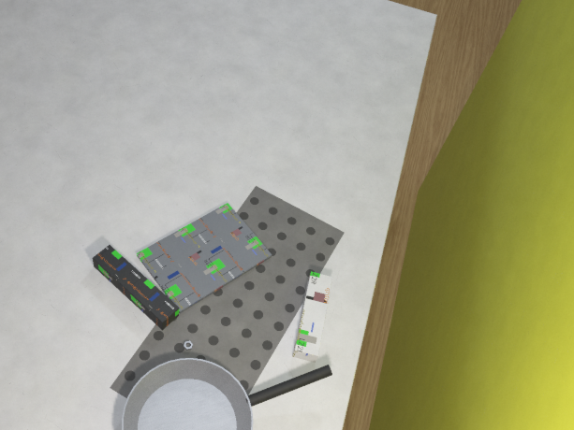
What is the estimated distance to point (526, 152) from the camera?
4.754 ft

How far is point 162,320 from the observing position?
1.354 meters

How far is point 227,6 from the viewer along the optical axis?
6.400 feet

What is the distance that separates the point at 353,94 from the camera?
1.833 meters

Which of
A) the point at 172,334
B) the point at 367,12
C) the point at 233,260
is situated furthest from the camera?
the point at 367,12

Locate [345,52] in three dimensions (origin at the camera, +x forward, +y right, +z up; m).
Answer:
(1.917, 0.161, 0.451)

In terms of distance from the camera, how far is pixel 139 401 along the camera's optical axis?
1.279m

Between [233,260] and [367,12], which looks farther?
[367,12]

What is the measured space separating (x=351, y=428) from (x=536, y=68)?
1225 mm

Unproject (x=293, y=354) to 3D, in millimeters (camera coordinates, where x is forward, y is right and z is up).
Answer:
(1386, 13, -283)

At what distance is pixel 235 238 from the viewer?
1519mm

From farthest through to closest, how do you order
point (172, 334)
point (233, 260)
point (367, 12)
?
point (367, 12)
point (233, 260)
point (172, 334)

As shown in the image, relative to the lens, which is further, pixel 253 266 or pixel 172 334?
pixel 253 266

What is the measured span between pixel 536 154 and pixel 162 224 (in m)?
0.798

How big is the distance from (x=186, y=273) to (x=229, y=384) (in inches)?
10.49

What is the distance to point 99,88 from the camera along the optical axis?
5.616 feet

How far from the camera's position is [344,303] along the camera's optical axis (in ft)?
4.867

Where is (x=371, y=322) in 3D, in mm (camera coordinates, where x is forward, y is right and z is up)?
(2391, 293, -376)

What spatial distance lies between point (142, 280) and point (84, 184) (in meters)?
0.304

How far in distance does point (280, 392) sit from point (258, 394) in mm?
41

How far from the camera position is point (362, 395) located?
2.240 m

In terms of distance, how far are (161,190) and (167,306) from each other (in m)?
0.316
